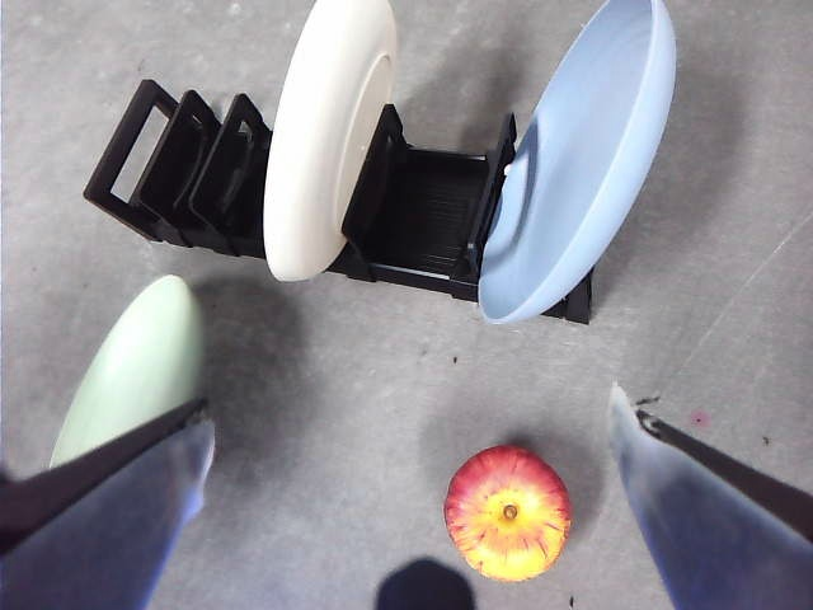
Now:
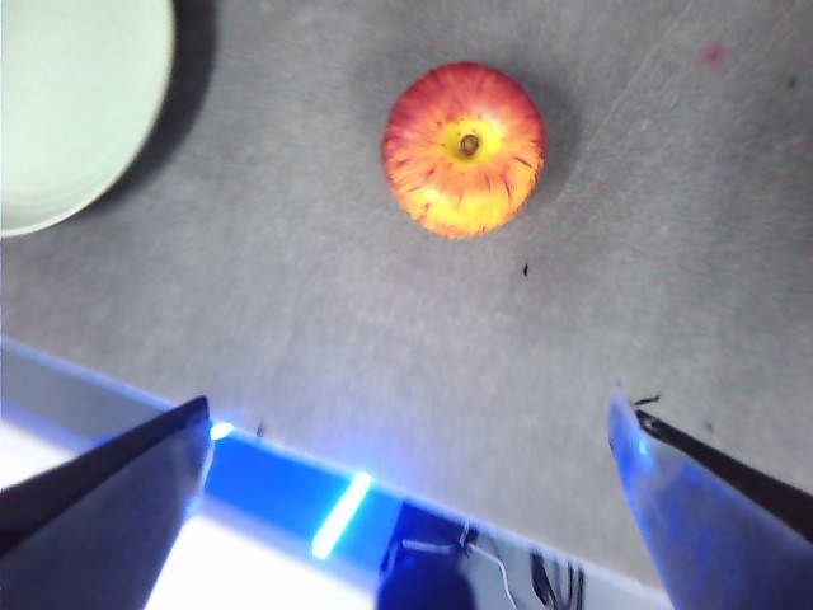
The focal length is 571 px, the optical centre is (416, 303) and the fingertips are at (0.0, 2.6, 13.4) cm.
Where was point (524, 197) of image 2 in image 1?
[557, 551]
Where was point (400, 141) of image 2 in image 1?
[458, 511]
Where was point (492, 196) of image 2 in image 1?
[530, 555]
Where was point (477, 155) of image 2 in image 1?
[516, 520]
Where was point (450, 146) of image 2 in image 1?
[495, 513]
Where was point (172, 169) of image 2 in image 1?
[284, 509]
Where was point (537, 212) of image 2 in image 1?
[576, 549]
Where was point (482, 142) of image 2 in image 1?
[519, 510]
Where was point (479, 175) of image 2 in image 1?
[519, 539]
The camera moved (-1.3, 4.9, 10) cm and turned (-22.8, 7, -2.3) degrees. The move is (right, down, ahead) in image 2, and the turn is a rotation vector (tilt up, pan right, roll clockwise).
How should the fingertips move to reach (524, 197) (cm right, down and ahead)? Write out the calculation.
In image 1: (557, 551)
Lens distortion: small
With the camera's turn undone = (557, 551) rotated by (22.8, -7, 2.3) degrees = (471, 311)
Parallax in y = 311 - 197 = 114 px
Pixels from centre = 311 - 303 = 8 px
Depth = (focal length * move down - pixels from centre * move ahead) / parallax = (571 * 4.9 - 8 * 10) / 114 = (2797.9 - 80) / 114 = 2717.9 / 114 = 23.8 cm
Right of the camera = (x - centre x) * depth / focal length = (524 - 416) * 23.8 / 571 = 4.5 cm
Down from the camera = (y - centre y) * depth / focal length = (197 - 303) * 23.8 / 571 = -4.4 cm
Offset = (right, down, depth) - fingertips = (4.5, -4.4, 23.8) - (0.0, 2.6, 13.4) = (4.5, -7.0, 10.4) cm
Between the fingers? no
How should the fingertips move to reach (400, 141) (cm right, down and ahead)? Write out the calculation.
In image 1: (458, 511)
Lens distortion: small
With the camera's turn undone = (458, 511) rotated by (22.8, -7, 2.3) degrees = (383, 275)
Parallax in y = 275 - 141 = 134 px
Pixels from centre = 275 - 303 = -28 px
Depth = (focal length * move down - pixels from centre * move ahead) / parallax = (571 * 4.9 - (-28) * 10) / 134 = (2797.9 - (-280)) / 134 = 3077.9 / 134 = 23.0 cm
Right of the camera = (x - centre x) * depth / focal length = (400 - 416) * 23.0 / 571 = -0.6 cm
Down from the camera = (y - centre y) * depth / focal length = (141 - 303) * 23.0 / 571 = -6.5 cm
Offset = (right, down, depth) - fingertips = (-0.6, -6.5, 23.0) - (0.0, 2.6, 13.4) = (-0.6, -9.1, 9.6) cm
Between the fingers? no
